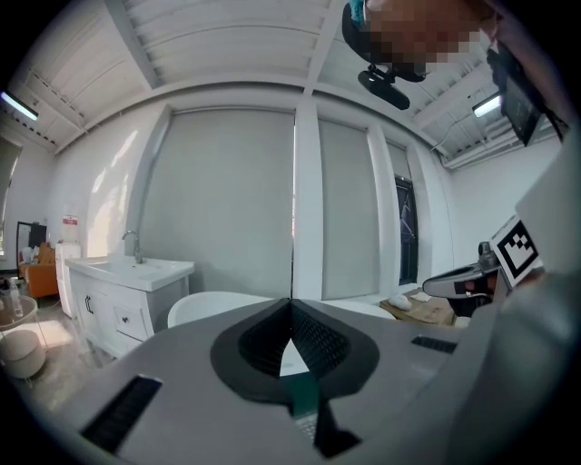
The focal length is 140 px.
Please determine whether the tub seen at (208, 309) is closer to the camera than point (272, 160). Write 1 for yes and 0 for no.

1

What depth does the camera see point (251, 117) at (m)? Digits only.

1.283

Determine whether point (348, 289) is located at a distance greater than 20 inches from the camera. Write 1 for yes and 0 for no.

1

